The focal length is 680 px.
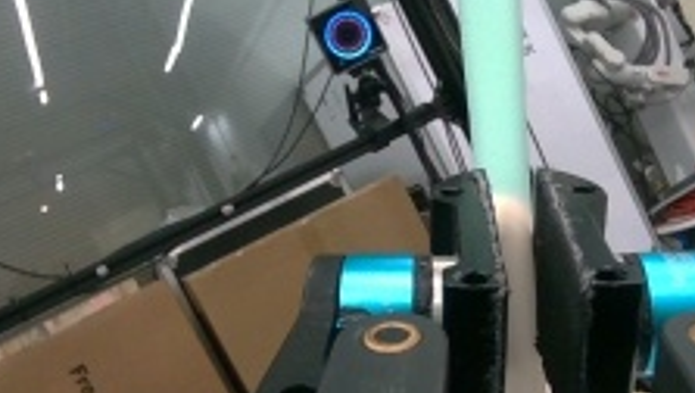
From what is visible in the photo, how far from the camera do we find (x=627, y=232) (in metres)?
2.527

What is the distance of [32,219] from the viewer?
103.32 inches

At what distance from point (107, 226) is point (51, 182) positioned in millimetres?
249

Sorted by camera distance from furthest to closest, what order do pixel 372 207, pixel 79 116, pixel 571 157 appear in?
pixel 79 116 → pixel 571 157 → pixel 372 207

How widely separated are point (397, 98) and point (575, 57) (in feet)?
5.088

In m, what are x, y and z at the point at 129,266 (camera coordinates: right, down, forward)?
(-0.386, 0.127, 1.286)

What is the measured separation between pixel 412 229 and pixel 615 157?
913 mm

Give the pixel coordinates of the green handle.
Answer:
(490, 67)

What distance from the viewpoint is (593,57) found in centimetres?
271.6

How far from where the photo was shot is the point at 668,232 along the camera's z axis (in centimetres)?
268.2

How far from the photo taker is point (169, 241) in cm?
131.2

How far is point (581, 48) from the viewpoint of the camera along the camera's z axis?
2.736 metres

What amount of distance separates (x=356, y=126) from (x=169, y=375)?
36.99 inches

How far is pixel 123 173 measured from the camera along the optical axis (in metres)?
2.737

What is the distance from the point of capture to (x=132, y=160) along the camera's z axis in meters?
2.753

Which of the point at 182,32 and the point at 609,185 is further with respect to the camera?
the point at 182,32

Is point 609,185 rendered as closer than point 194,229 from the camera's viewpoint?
No

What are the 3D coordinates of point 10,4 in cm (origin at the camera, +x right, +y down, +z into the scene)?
(-122.6, -70.7, 269.6)
